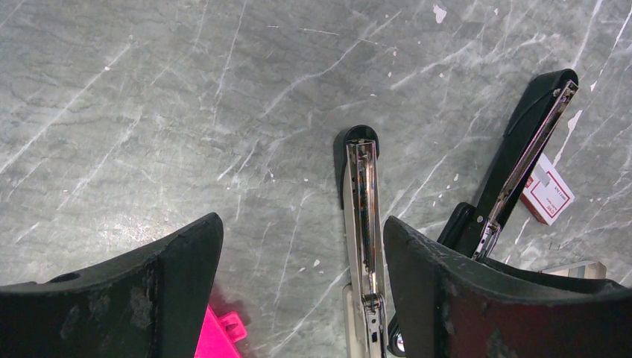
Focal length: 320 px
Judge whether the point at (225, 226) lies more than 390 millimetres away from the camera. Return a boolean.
false
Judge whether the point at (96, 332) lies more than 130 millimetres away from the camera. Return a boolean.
false
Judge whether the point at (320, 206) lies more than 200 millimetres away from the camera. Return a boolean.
true
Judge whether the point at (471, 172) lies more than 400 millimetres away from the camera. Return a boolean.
false
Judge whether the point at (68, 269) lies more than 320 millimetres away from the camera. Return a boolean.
false
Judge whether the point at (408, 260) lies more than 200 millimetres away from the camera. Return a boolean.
false
